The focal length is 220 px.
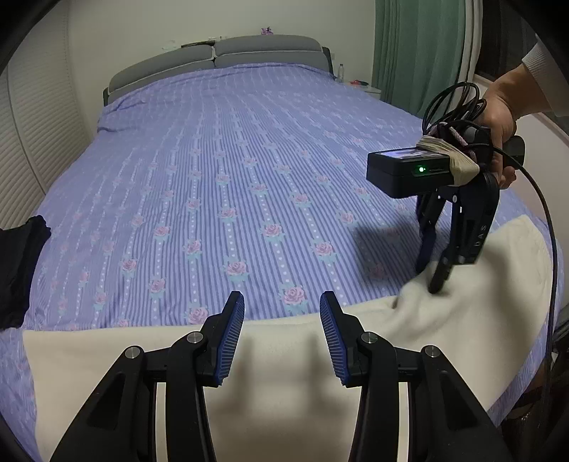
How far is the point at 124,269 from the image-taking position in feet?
0.78

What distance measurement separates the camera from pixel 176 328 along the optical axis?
0.565 feet

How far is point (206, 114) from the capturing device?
0.62 meters

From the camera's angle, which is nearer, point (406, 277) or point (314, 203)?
point (406, 277)

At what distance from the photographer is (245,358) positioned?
146mm

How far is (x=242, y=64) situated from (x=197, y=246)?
1554 mm

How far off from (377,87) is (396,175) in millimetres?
2345

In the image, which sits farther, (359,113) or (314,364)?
(359,113)

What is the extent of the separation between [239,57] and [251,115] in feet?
3.88

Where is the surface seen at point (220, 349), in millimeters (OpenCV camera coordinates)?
(-23, 41, 73)

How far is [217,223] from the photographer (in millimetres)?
285

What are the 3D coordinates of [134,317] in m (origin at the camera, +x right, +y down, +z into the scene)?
(-0.167, 0.087, 0.197)

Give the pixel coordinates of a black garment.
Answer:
(20, 263)

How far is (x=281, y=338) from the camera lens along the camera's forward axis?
0.15 m

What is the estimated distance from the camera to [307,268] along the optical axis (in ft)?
0.78

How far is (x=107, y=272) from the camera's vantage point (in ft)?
0.77

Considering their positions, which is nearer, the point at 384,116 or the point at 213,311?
the point at 213,311

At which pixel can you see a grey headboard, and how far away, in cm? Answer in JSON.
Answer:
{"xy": [217, 60], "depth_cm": 115.9}

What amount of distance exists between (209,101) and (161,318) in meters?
0.91
